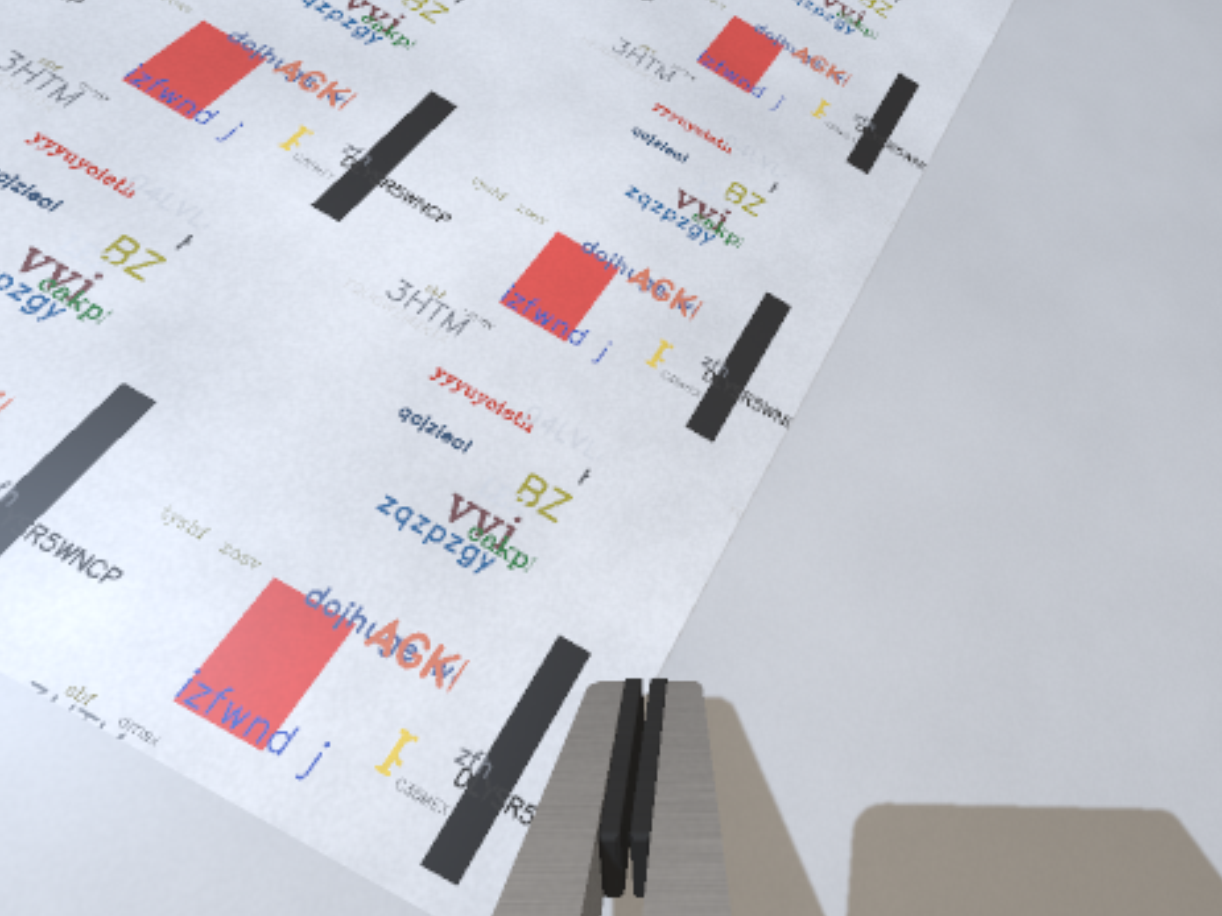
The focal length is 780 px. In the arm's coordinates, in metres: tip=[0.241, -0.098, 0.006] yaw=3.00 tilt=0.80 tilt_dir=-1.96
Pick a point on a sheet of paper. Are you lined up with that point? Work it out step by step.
Sheet of paper: pixel (391, 249)
Going straight down, the gripper lands at: (640, 706)
Error right in the picture ≈ -0.041 m
Error up in the picture ≈ 0.066 m
Picture right, in the arm's axes = (cos(yaw), sin(yaw)) = (cos(3.00), sin(3.00)) = (-0.990, 0.141)
Picture up, in the arm's axes = (-sin(yaw), cos(yaw)) = (-0.141, -0.990)
Move = error right × picture right + error up × picture up = -0.041 × (-0.990, 0.141) + 0.066 × (-0.141, -0.990) = (0.031, -0.071) m
New position = tip + move = (0.241, -0.098) + (0.031, -0.071) = (0.272, -0.169) m
Distance to move = √(0.031² + (-0.071)²) = 0.077 m
Lined up (within 0.02 m)? 0.077 ≥ 0.02, so no
